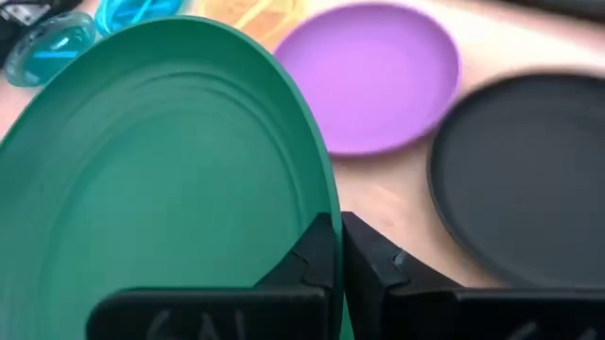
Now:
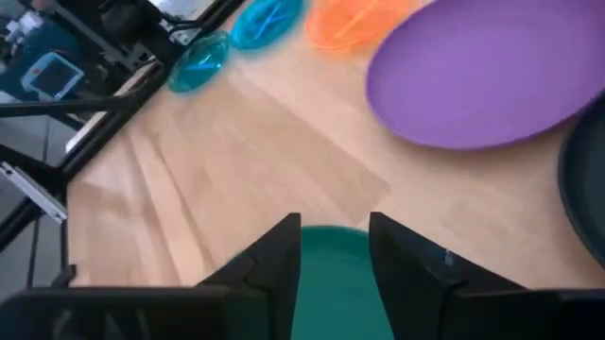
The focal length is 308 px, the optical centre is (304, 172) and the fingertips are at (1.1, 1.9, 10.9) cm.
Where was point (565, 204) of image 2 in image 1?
[434, 201]
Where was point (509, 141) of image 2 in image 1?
[392, 145]
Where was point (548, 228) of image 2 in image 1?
[423, 221]
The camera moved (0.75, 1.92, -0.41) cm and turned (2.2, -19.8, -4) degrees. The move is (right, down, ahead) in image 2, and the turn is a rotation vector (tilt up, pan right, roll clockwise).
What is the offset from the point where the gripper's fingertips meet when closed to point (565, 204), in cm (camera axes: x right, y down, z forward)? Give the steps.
In image 1: (434, 201)
Lens distortion: small
With the camera's turn undone = (434, 201) rotated by (-2.2, 19.8, 4) degrees = (586, 238)
Disparity in y = 238 − 204 = 34 px
Pixels from centre = 238 − 172 = 66 px
Depth = (focal length × move down − pixels from centre × move ahead) / disparity = (308 × 1.92 − 66 × (-0.41)) / 34 = (591.36 − (-27.06)) / 34 = 618.42 / 34 = 18.2 cm
Right of the camera ≈ 15.6 cm
Down from the camera ≈ 1.9 cm
Offset = (right, down, depth) − fingertips = (15.6, 1.9, 18.2) − (1.1, 1.9, 10.9) = (14.5, 0.0, 7.3) cm
Between the fingers? no
